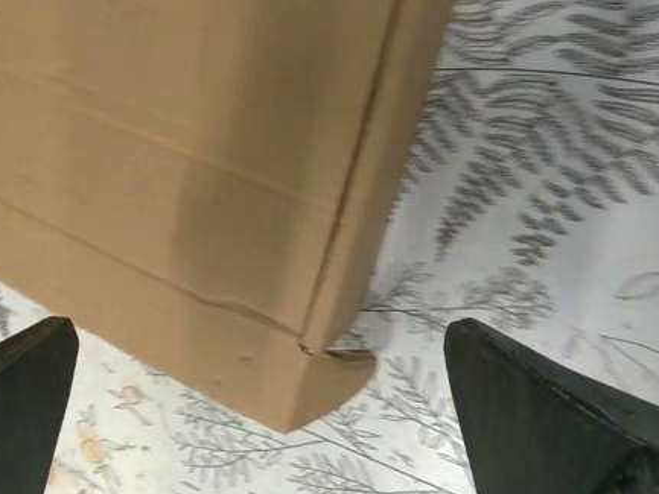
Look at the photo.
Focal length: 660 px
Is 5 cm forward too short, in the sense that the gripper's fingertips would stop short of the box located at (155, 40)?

yes

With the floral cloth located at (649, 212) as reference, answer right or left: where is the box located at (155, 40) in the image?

left

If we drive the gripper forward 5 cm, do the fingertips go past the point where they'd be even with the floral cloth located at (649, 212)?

yes

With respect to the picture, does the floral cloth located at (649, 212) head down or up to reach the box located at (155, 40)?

up

